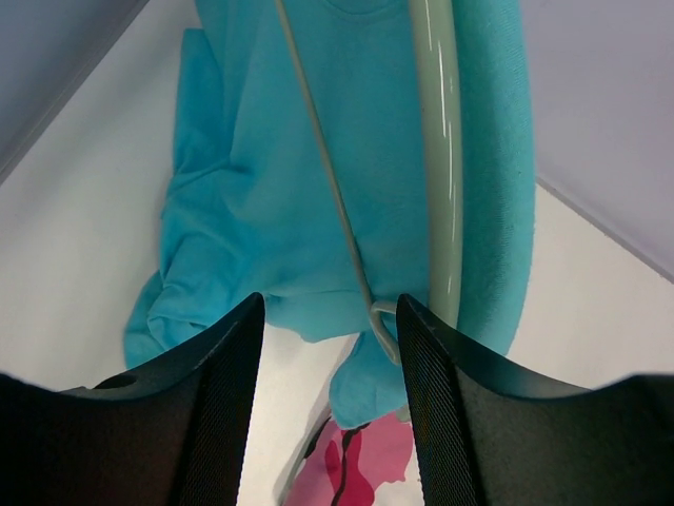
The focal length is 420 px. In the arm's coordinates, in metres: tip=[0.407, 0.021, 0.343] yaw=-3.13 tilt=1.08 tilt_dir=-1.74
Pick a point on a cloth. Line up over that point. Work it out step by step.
Cloth: pixel (251, 224)
Where the gripper would land: (239, 319)
Offset right in the picture ≈ 0.002 m
Offset up in the picture ≈ 0.092 m
Picture right, in the arm's axes = (cos(yaw), sin(yaw)) = (cos(-3.13), sin(-3.13)) = (-1.000, -0.012)
Picture up, in the arm's axes = (-sin(yaw), cos(yaw)) = (0.012, -1.000)
Move = offset right × picture right + offset up × picture up = 0.002 × (-1.000, -0.012) + 0.092 × (0.012, -1.000) = (-0.001, -0.092) m
Goal = tip + move = (0.407, 0.021) + (-0.001, -0.092) = (0.406, -0.071) m
Distance to move = √((-0.001)² + (-0.092)²) = 0.092 m
Lined up before the move (within 0.02 m)? 0.092 ≥ 0.02, so no
